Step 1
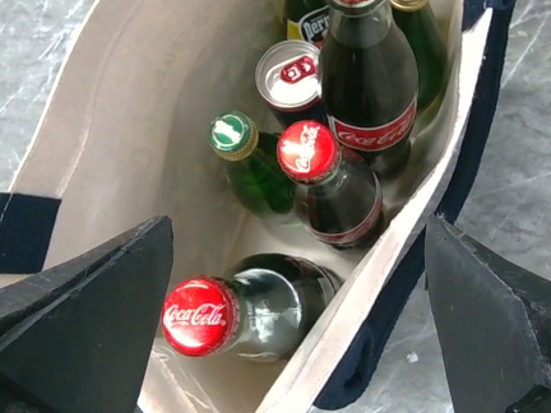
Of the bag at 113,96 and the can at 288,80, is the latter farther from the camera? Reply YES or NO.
YES
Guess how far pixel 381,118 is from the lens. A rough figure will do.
11 inches
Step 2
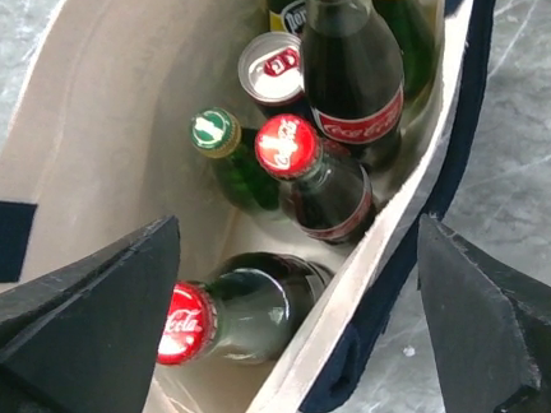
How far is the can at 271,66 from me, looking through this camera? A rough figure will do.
13 inches
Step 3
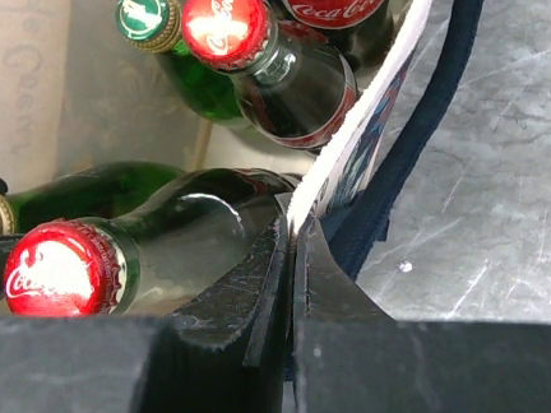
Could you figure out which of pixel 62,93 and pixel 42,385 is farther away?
Pixel 62,93
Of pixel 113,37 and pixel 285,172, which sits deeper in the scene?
Pixel 285,172
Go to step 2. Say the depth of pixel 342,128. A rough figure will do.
12 inches
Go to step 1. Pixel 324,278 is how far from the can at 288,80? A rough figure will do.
6 inches
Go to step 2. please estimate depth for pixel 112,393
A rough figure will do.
4 inches
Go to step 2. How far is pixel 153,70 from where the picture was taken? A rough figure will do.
13 inches
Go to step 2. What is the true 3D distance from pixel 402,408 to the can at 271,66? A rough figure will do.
12 inches
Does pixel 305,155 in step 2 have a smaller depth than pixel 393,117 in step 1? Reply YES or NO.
YES
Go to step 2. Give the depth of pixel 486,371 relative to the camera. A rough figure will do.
3 inches
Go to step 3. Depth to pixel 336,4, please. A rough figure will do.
9 inches
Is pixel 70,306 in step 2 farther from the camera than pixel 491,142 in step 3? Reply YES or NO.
NO
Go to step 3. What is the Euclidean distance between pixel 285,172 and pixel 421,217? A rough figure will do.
4 inches
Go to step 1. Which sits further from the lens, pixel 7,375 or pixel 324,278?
Pixel 324,278
